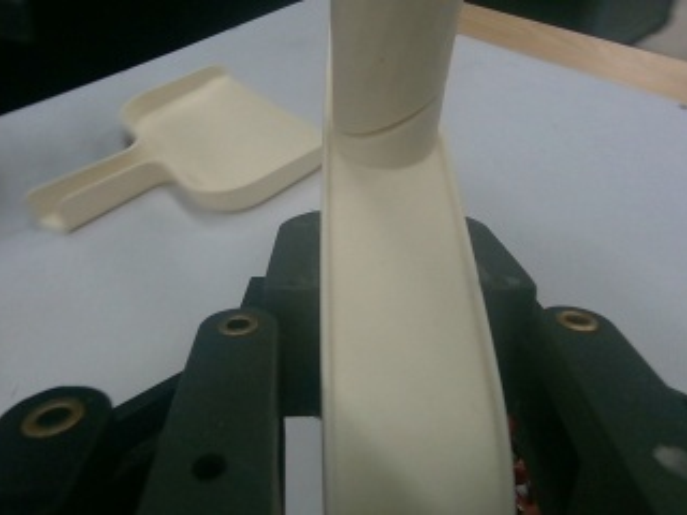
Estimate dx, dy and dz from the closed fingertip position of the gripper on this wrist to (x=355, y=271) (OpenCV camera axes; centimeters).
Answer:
(-0.7, -0.4, -3.3)

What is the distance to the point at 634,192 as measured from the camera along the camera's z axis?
9.95 inches

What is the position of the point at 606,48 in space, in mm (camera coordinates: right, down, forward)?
(228, -182, 401)

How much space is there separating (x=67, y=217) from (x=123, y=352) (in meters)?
0.11

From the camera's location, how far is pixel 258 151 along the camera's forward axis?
0.32m

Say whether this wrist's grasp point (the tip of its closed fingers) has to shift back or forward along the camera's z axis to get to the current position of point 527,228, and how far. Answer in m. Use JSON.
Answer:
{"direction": "forward", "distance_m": 0.131}

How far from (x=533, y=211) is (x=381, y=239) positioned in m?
0.20

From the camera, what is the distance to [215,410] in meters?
0.06

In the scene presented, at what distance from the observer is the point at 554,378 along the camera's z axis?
0.07 m

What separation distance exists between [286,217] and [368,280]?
7.93 inches

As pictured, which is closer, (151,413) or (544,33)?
(151,413)

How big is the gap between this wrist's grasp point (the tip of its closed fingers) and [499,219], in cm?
15.8

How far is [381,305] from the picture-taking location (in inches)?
2.95

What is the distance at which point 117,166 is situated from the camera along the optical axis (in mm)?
305

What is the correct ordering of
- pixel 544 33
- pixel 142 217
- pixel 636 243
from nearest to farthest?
pixel 636 243 → pixel 142 217 → pixel 544 33

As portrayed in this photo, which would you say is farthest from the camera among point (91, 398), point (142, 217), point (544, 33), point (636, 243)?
point (544, 33)

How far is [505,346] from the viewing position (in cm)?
8.1

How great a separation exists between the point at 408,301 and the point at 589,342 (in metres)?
0.03

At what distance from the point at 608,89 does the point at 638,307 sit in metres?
0.20

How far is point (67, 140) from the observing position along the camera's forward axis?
1.218ft

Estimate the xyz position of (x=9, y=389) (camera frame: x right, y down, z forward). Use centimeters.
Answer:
(-15.4, 6.1, 21.5)

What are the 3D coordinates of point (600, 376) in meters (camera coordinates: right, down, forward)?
(0.034, 0.016, 0.061)

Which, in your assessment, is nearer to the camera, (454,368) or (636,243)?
(454,368)

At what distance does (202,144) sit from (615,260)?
0.27m

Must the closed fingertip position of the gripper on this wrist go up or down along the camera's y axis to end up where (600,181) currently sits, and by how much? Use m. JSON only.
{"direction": "up", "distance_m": 0.050}

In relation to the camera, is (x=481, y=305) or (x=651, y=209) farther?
(x=651, y=209)

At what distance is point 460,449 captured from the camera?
62 mm
